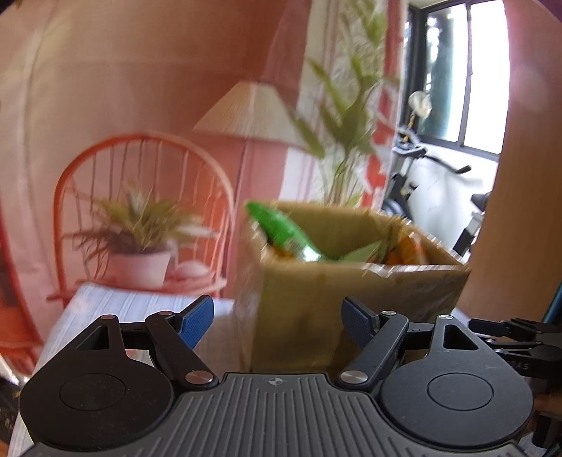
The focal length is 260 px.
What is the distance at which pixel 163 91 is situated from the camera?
0.398 metres

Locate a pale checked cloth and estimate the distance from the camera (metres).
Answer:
[116,306], 0.421 metres

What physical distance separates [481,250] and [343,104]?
55.0 centimetres

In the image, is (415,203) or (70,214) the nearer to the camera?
(70,214)

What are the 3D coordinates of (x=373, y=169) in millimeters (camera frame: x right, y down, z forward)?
(297, -209, 735)

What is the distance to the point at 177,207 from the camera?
20.20 inches

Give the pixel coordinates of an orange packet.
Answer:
(409, 251)

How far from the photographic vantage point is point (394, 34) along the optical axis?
1.848ft

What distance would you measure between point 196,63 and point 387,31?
1.928 ft

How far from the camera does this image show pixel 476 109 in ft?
3.761

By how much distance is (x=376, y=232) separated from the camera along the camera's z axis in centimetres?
46.0

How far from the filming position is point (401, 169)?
1.369 meters

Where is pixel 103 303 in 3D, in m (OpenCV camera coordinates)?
(-0.337, 0.126, 0.420)

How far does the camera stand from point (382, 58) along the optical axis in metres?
0.583

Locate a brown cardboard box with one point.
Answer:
[351, 292]

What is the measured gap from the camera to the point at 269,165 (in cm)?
57.5

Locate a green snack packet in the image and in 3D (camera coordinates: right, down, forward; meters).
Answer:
(281, 232), at (0.006, -0.007, 0.293)

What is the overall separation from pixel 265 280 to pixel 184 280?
425 mm

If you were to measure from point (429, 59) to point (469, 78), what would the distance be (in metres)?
0.501

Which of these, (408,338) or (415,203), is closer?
(408,338)

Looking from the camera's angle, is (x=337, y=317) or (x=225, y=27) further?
(x=225, y=27)
